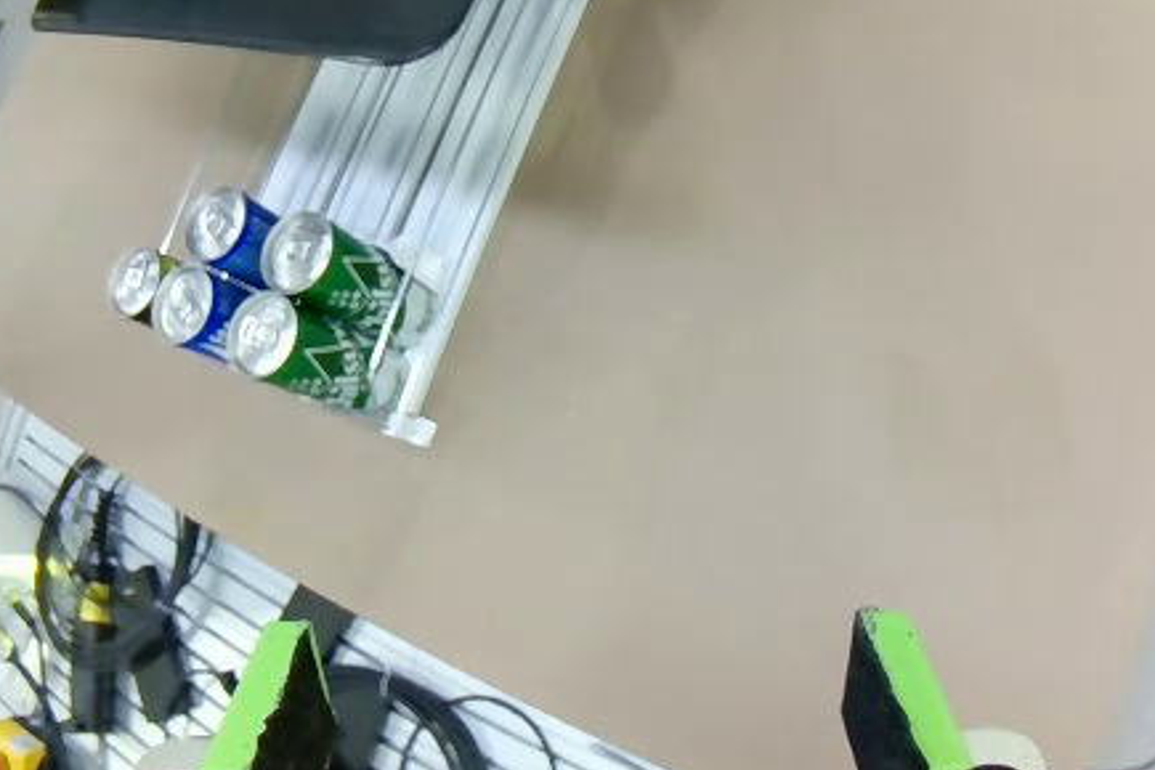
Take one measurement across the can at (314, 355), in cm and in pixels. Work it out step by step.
True size ~ 4.6 cm
Edges: (297, 392), (331, 322)
Size in the image = sqrt((331 - 297)**2 + (392 - 322)**2) = 78 px
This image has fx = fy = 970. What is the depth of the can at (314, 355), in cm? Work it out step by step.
Distance from the camera = focal length * true size / size in the image = 970 * 4.6 / 78 = 57.2 cm
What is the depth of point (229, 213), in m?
0.570
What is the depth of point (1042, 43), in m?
0.575
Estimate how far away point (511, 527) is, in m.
0.609
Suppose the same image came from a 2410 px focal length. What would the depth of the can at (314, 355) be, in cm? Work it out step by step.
Distance from the camera = focal length * true size / size in the image = 2410 * 4.6 / 78 = 142.1 cm
